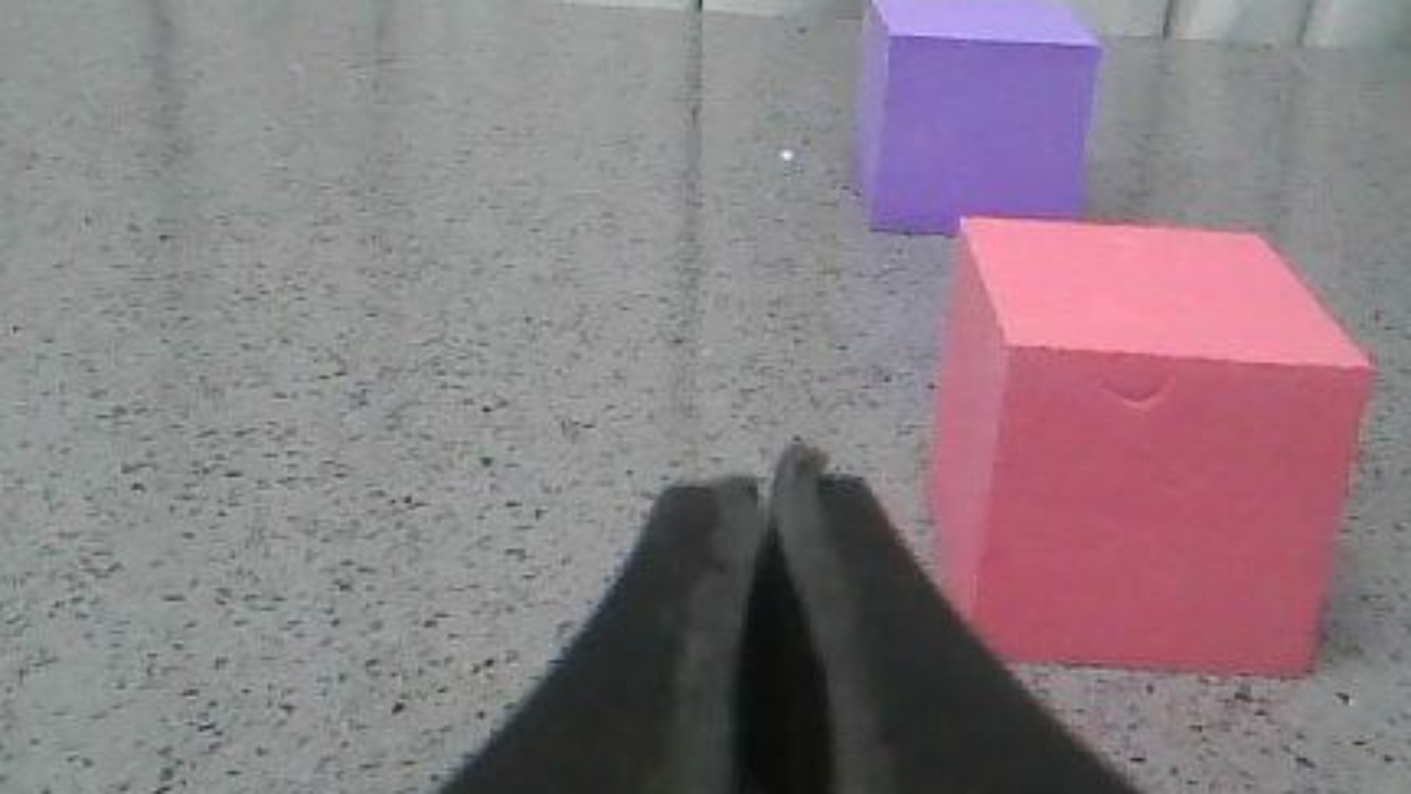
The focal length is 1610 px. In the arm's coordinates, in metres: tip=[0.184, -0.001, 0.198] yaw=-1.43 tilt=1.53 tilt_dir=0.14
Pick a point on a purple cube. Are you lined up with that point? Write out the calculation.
Purple cube: at (978, 83)
Spot straight below the gripper: below the picture
Offset right in the picture ~ 0.071 m
Offset up in the picture ~ 0.344 m
Picture right, in the arm's axes = (cos(yaw), sin(yaw)) = (cos(-1.43), sin(-1.43)) = (0.140, -0.990)
Picture up, in the arm's axes = (-sin(yaw), cos(yaw)) = (0.990, 0.140)
Move = offset right * picture right + offset up * picture up = 0.071 * (0.140, -0.990) + 0.344 * (0.990, 0.140) = (0.350, -0.022) m
Target = tip + move = (0.184, -0.001) + (0.350, -0.022) = (0.534, -0.023) m
Distance to move = sqrt(0.350**2 + (-0.022)**2) = 0.351 m
Lined up (within 0.02 m)? 0.351 >= 0.02, so no
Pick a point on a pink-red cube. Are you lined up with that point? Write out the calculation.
Pink-red cube: at (1154, 400)
Spot straight below the gripper: below the picture
Offset right in the picture ~ 0.071 m
Offset up in the picture ~ 0.138 m
Picture right, in the arm's axes = (cos(yaw), sin(yaw)) = (cos(-1.43), sin(-1.43)) = (0.140, -0.990)
Picture up, in the arm's axes = (-sin(yaw), cos(yaw)) = (0.990, 0.140)
Move = offset right * picture right + offset up * picture up = 0.071 * (0.140, -0.990) + 0.138 * (0.990, 0.140) = (0.147, -0.051) m
Target = tip + move = (0.184, -0.001) + (0.147, -0.051) = (0.331, -0.052) m
Distance to move = sqrt(0.147**2 + (-0.051)**2) = 0.156 m
Lined up (within 0.02 m)? 0.156 >= 0.02, so no
